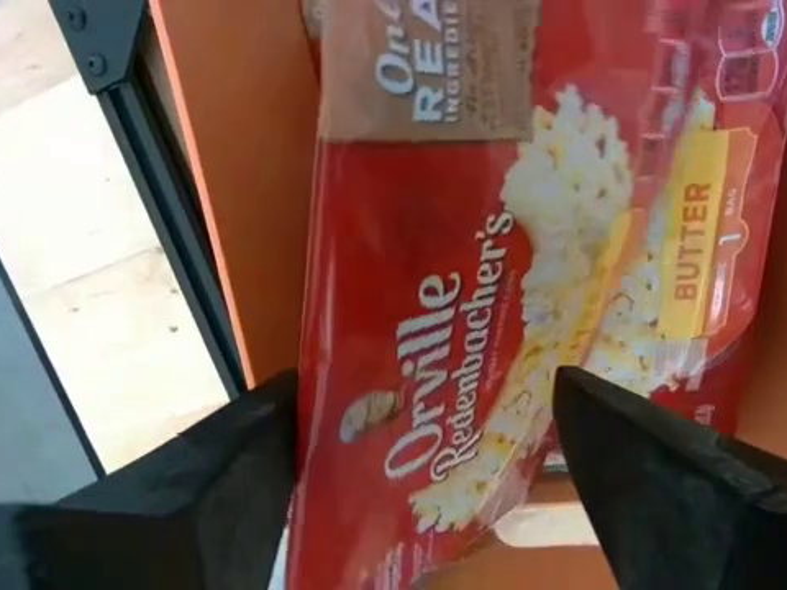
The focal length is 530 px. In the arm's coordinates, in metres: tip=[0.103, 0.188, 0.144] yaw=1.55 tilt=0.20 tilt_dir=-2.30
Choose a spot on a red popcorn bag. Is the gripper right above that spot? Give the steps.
Red popcorn bag: at (518, 312)
Spot straight below the gripper: (438, 392)
Gap right in the image: about 0.017 m
Gap up in the image: about 0.012 m
Image right, in the arm's axes = (cos(yaw), sin(yaw)) = (cos(1.55), sin(1.55)) = (0.021, 1.000)
Image up, in the arm's axes = (-sin(yaw), cos(yaw)) = (-1.000, 0.021)
Move = gap right * image right + gap up * image up = 0.017 * (0.021, 1.000) + 0.012 * (-1.000, 0.021) = (-0.012, 0.017) m
Target = tip + move = (0.103, 0.188) + (-0.012, 0.017) = (0.091, 0.205) m
Distance to move = sqrt((-0.012)^2 + 0.017^2) = 0.021 m
Lined up (within 0.02 m)? 0.021 >= 0.02, so no
